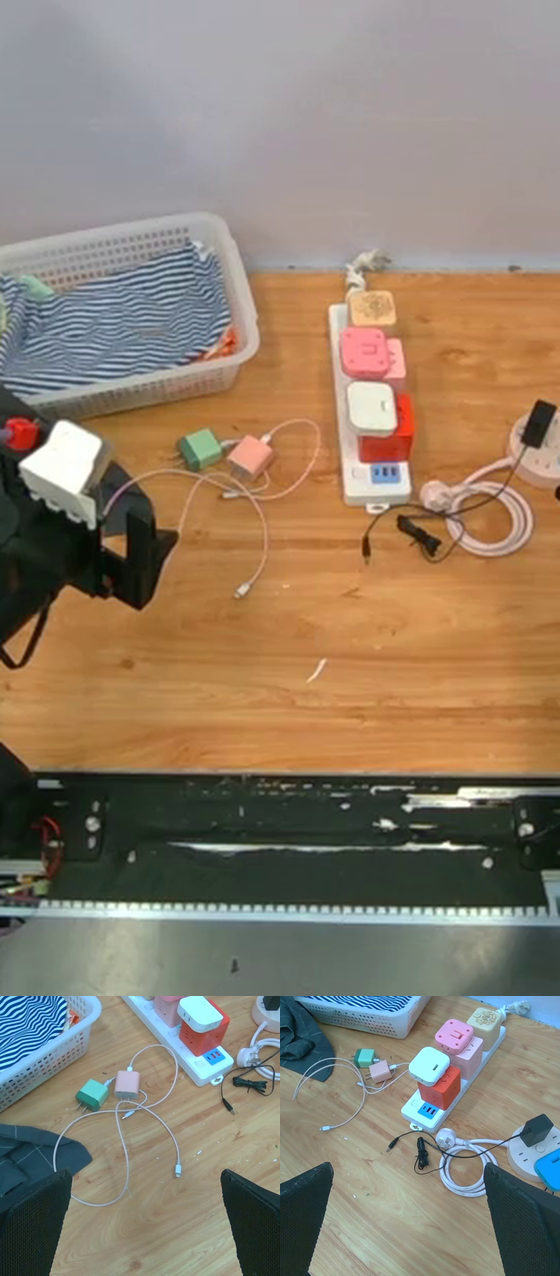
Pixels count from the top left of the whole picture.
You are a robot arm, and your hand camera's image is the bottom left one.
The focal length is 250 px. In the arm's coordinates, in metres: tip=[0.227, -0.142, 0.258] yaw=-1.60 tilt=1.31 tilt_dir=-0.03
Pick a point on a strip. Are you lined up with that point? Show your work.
Strip: at (192, 1059)
Spot straight below the gripper: (145, 1221)
Offset right in the image: about 0.080 m
Offset up in the image: about 0.277 m
Image right, in the arm's axes = (cos(yaw), sin(yaw)) = (cos(-1.60), sin(-1.60)) = (-0.029, -1.000)
Image up, in the arm's axes = (-sin(yaw), cos(yaw)) = (1.000, -0.029)
Move = offset right * image right + offset up * image up = 0.080 * (-0.029, -1.000) + 0.277 * (1.000, -0.029) = (0.275, -0.088) m
New position = tip + move = (0.227, -0.142) + (0.275, -0.088) = (0.502, -0.230) m
Distance to move = sqrt(0.275^2 + (-0.088)^2) = 0.289 m
Lined up (within 0.02 m)? 0.289 >= 0.02, so no
